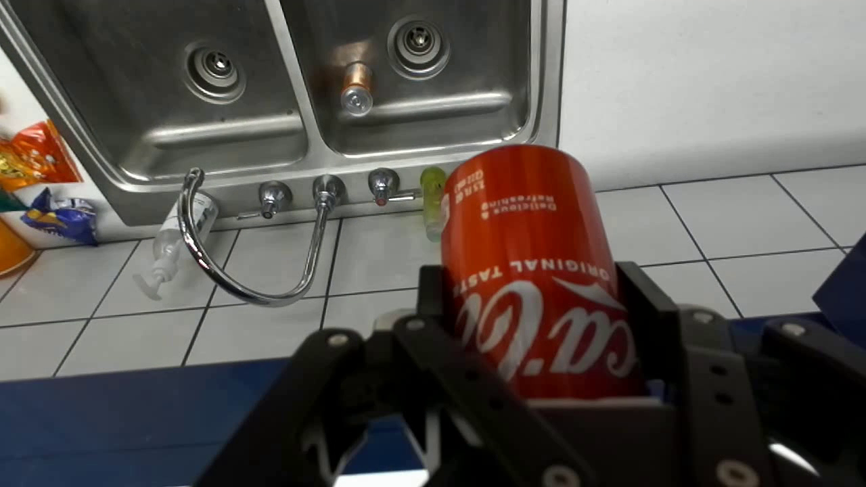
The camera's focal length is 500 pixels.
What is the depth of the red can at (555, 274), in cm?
15.5
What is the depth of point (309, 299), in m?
0.815
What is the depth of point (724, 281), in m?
0.738
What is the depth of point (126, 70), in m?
0.894
